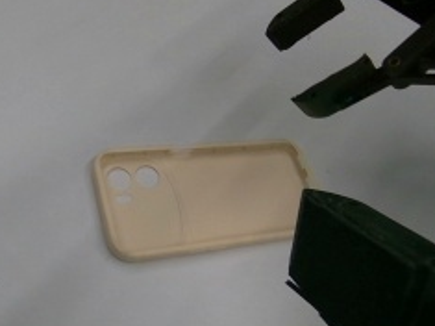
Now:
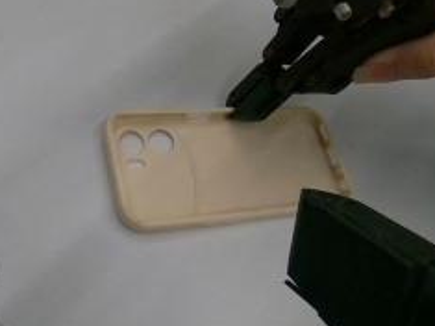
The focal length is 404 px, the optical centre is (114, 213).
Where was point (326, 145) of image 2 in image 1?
[304, 174]
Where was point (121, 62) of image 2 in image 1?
[108, 101]
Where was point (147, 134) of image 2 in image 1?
[133, 170]
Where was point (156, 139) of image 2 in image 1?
[142, 174]
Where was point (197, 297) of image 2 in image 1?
[184, 323]
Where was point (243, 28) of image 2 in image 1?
[223, 66]
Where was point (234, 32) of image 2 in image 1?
[214, 69]
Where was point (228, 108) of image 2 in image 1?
[209, 143]
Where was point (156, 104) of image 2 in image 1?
[142, 140]
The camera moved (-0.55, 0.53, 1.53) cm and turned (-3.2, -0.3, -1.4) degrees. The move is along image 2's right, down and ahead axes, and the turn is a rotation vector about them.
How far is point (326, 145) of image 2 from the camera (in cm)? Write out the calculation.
In image 1: (304, 174)
Lens distortion: small
With the camera's turn undone = (304, 174) rotated by (3.2, 0.3, 1.4) degrees = (309, 156)
Shift in x = 309 - 326 = -17 px
Pixels from centre = 309 - 114 = 195 px
Depth = (focal length × move right - pixels from centre × move ahead) / shift = (404 × (-0.55) - 195 × 1.53) / (-17) = (-222.2 - 298.35) / (-17) = -520.55 / (-17) = 30.6 cm
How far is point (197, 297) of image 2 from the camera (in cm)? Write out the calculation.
In image 1: (184, 323)
Lens distortion: small
With the camera's turn undone = (184, 323) rotated by (3.2, 0.3, 1.4) degrees = (183, 301)
Shift in x = 183 - 197 = -14 px
Pixels from centre = 183 - 114 = 69 px
Depth = (focal length × move right - pixels from centre × move ahead) / shift = (404 × (-0.55) - 69 × 1.53) / (-14) = (-222.2 - 105.57) / (-14) = -327.77 / (-14) = 23.4 cm
